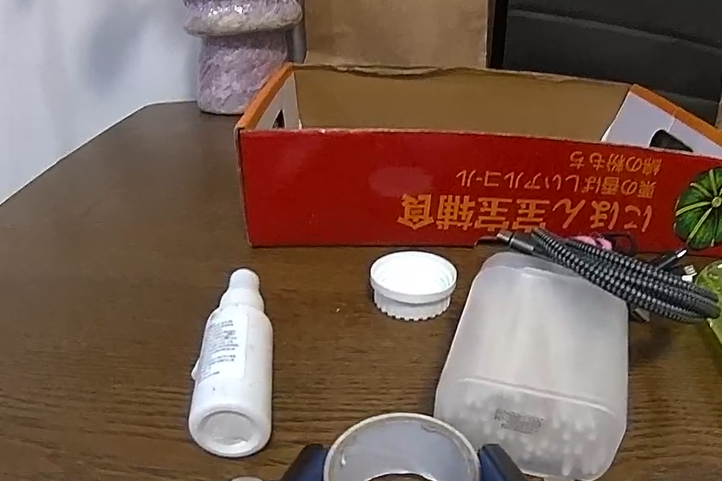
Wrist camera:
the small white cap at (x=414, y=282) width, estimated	0.04 m
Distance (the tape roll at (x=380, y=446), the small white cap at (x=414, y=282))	0.11 m
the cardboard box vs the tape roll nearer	The tape roll
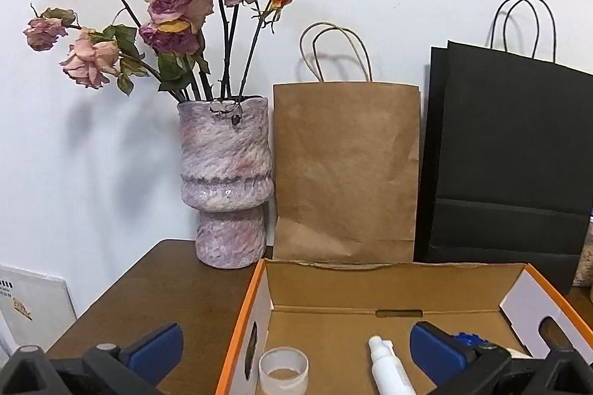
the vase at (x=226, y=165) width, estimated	0.13 m
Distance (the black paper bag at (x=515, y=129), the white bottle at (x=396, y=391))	0.34 m
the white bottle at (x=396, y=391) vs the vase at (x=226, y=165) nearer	The white bottle
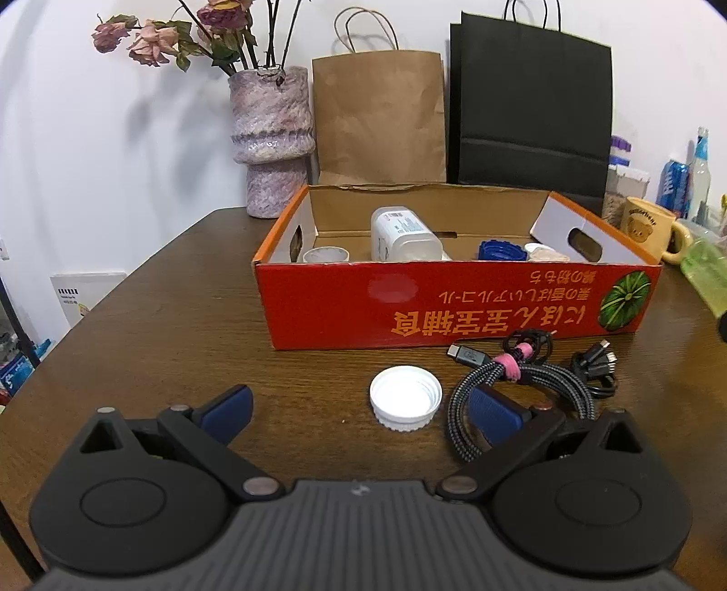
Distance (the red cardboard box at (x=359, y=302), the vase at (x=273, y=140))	0.34 m
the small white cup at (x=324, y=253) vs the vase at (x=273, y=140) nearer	The small white cup
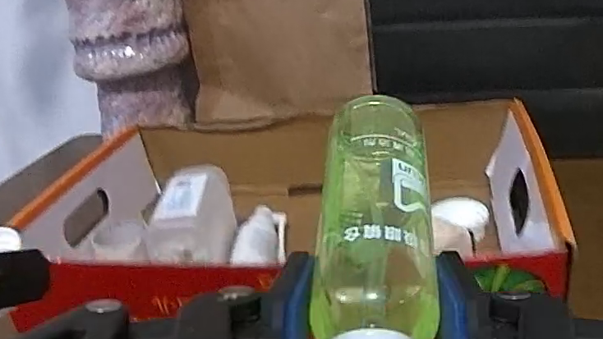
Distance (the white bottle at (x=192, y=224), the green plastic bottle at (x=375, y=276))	0.25 m
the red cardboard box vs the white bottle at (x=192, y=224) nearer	The white bottle
